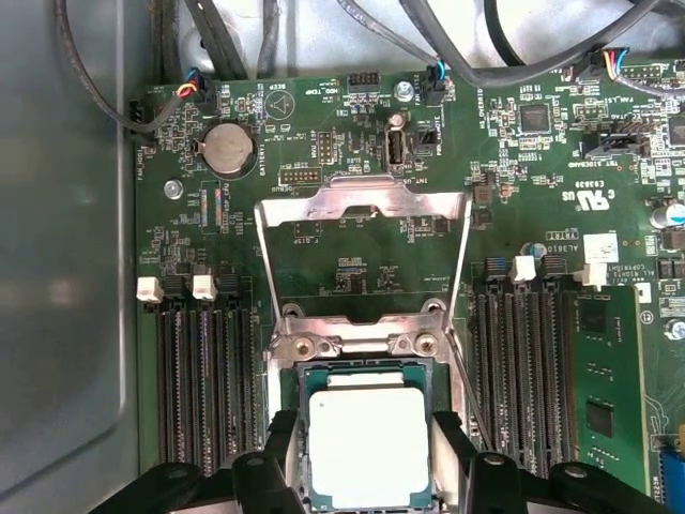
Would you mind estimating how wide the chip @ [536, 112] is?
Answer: 1.1 cm or so.
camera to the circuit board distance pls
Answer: The depth is 16.8 cm.
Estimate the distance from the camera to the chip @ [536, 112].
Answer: Looks like 16.8 cm.
